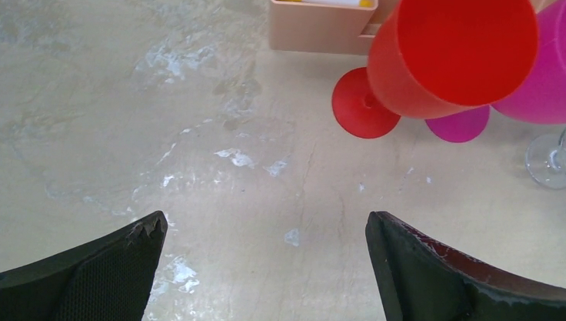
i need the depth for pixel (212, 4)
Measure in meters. Looks like 0.339 meters.
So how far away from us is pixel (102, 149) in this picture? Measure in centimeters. About 32.1 centimeters.
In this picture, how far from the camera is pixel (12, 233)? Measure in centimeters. Close to 31.0 centimeters.
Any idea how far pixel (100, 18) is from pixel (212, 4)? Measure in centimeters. I'd say 11.2 centimeters.
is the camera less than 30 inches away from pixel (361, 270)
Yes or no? Yes
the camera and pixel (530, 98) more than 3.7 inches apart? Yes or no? Yes
